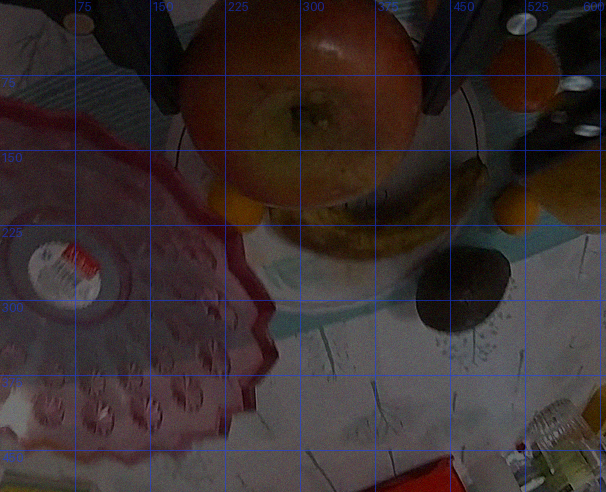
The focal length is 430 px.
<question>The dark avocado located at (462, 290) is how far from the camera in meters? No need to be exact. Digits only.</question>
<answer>0.27</answer>
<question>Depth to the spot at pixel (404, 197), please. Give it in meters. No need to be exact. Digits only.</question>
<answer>0.27</answer>
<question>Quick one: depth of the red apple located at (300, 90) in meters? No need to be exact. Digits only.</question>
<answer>0.09</answer>
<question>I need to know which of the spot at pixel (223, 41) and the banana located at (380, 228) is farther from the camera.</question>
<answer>banana located at (380, 228)</answer>
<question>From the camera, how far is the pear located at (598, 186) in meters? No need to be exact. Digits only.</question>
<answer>0.13</answer>
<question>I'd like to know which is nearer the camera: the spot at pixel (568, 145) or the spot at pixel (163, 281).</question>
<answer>spot at pixel (568, 145)</answer>
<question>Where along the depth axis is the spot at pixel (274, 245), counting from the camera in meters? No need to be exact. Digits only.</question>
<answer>0.27</answer>
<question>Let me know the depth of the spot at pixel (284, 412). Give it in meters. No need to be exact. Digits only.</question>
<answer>0.38</answer>
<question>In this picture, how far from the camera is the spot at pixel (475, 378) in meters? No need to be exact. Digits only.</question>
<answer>0.41</answer>
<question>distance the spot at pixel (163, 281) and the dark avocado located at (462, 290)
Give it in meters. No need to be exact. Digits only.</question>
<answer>0.19</answer>
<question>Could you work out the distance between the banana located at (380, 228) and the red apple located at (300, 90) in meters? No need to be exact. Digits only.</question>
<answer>0.17</answer>
